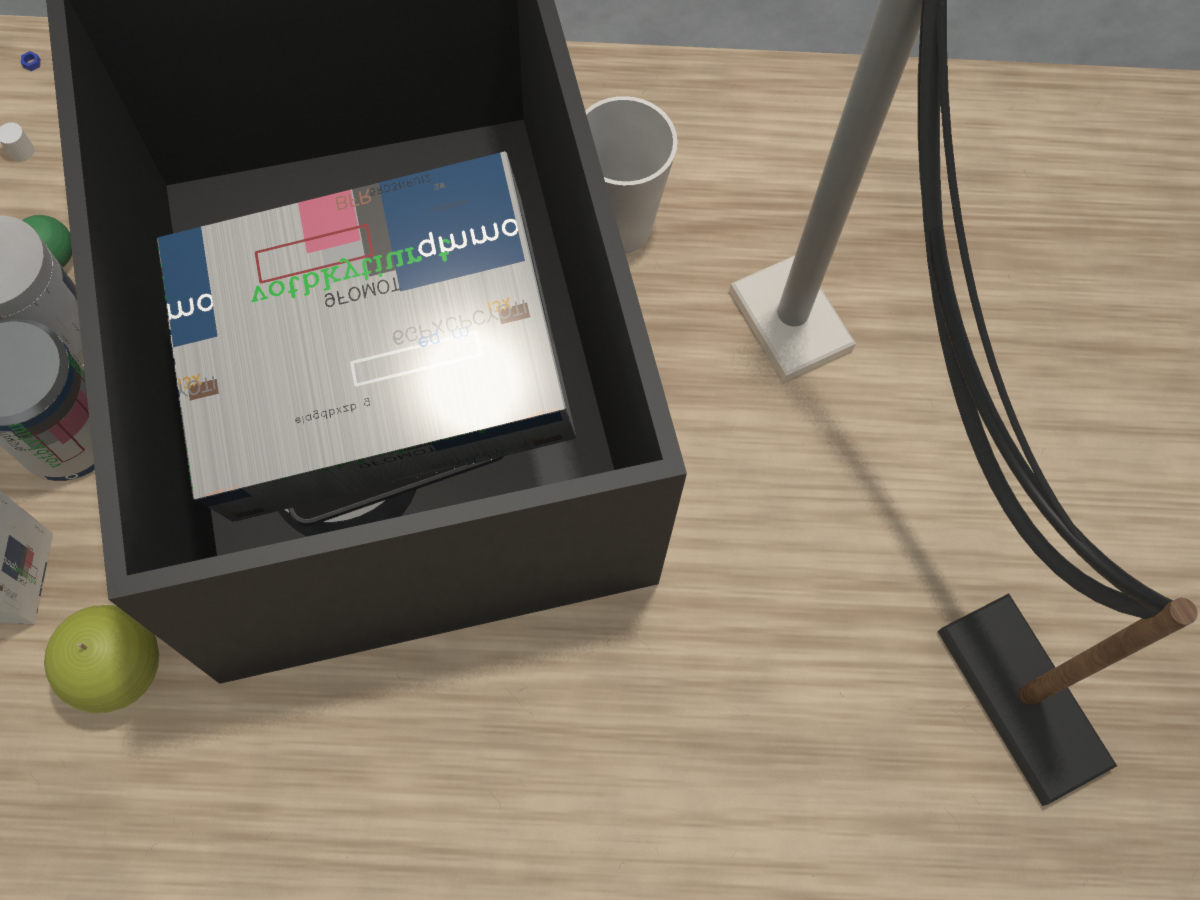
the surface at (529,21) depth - 83.7 cm.
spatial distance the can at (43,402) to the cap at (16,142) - 28.0 cm.
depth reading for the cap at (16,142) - 96.3 cm.
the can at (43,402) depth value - 79.5 cm.
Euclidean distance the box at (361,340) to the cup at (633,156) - 30.3 cm.
